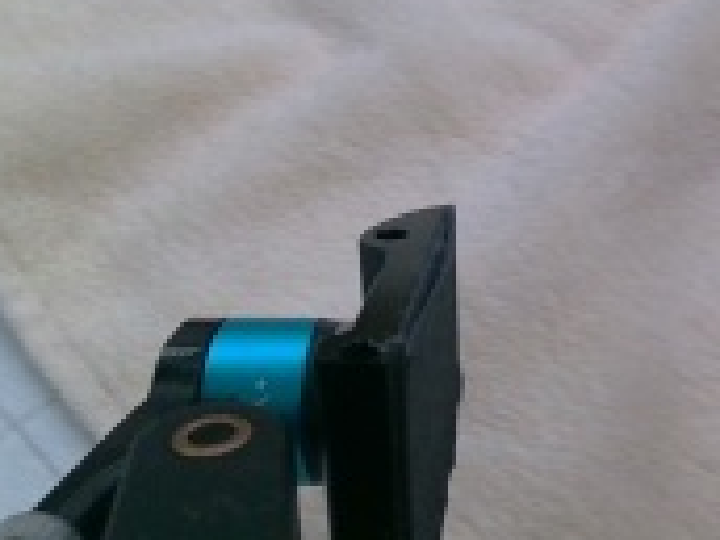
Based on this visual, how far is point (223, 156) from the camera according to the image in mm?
210

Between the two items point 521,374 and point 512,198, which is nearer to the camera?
point 521,374

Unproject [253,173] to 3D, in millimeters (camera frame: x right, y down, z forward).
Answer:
(-22, -21, 206)

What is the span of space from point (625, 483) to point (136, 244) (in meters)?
0.108

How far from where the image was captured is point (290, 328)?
0.084 m

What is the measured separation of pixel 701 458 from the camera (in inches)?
5.99

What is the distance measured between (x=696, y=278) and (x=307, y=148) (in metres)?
0.091

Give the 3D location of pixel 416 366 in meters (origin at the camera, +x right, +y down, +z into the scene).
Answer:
(0.005, 0.008, 0.079)

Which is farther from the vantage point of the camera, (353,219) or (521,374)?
(353,219)

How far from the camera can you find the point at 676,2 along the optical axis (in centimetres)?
23.8

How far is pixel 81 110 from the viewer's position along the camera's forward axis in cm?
22.3

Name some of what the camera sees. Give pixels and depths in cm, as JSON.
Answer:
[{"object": "towel", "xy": [592, 10], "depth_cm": 23.8}]

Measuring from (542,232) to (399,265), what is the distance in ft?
0.332

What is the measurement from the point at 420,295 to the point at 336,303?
0.094m

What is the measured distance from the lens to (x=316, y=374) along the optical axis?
0.260ft

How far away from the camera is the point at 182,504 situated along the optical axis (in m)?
0.065

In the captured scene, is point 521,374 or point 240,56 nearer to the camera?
point 521,374

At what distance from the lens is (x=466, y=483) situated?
0.500ft
